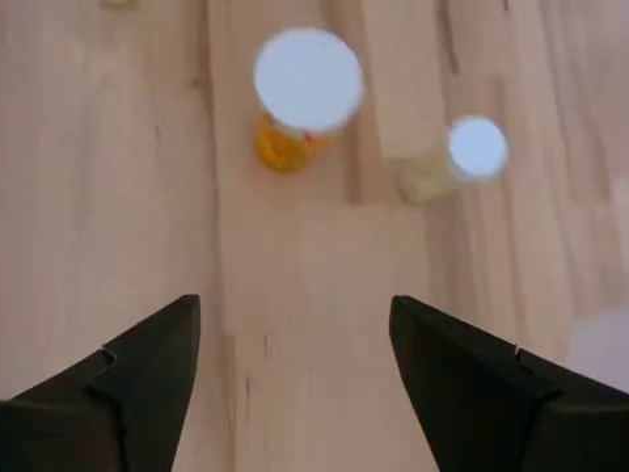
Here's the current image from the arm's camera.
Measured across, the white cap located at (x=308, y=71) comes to 1.8 inches.
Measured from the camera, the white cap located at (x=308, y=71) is 6.8 inches away.
